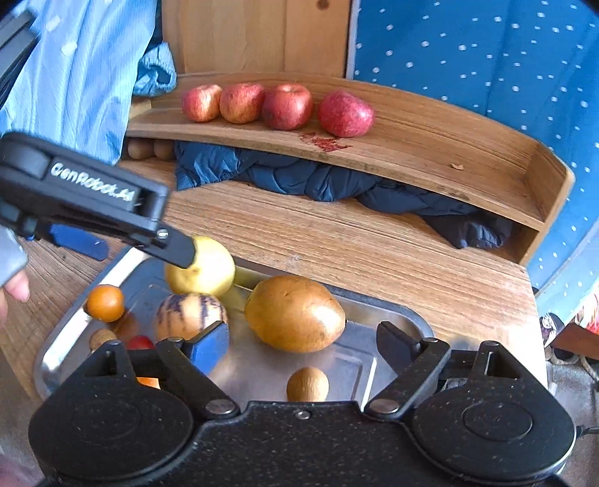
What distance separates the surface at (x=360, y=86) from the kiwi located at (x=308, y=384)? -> 35.2 cm
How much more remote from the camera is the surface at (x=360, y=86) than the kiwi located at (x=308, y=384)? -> 15.2 cm
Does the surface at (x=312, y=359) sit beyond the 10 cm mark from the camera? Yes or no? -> Yes
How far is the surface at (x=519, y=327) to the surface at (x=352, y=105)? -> 30.4 cm
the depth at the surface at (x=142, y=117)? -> 41.9 cm
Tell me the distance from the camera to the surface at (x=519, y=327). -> 21.4 cm
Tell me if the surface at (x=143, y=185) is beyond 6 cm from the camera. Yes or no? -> Yes
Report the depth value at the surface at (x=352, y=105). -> 28.8 cm
